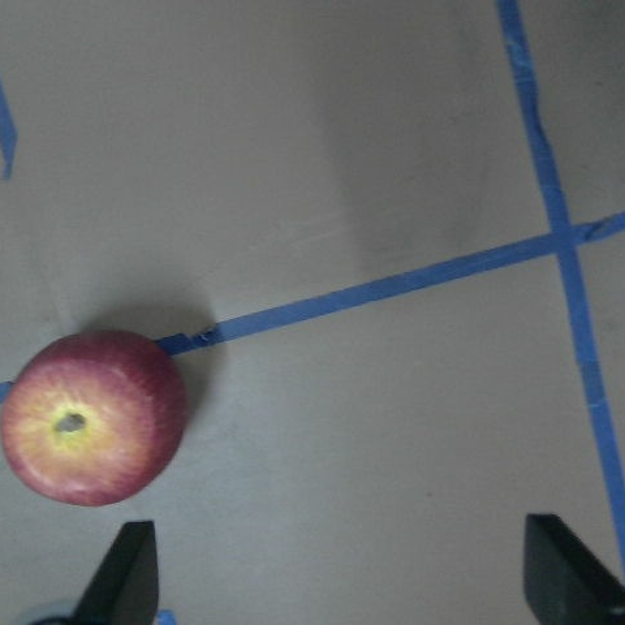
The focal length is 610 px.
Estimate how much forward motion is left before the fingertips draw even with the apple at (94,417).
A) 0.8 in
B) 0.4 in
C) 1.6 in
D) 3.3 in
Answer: D
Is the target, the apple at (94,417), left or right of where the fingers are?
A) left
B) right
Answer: A
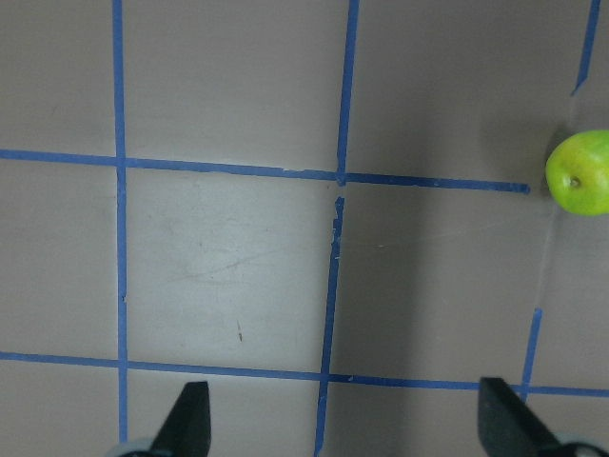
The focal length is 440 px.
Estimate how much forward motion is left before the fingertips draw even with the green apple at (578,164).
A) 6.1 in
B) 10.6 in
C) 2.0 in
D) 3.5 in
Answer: B
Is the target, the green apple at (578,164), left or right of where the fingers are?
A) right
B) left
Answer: A
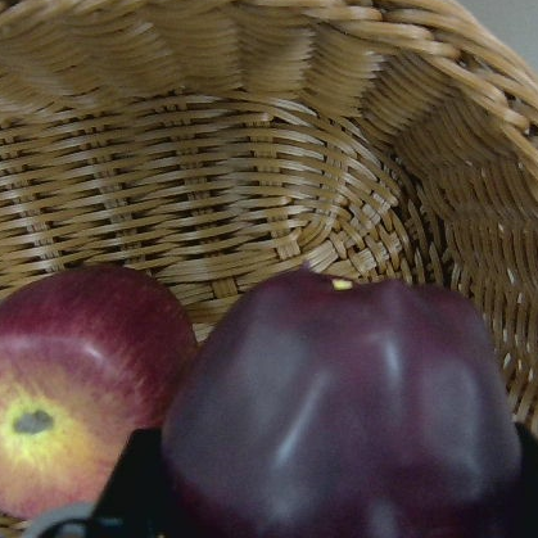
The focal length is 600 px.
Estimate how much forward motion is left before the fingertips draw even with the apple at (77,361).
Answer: 0.3 in
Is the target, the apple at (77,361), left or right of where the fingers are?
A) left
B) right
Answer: A
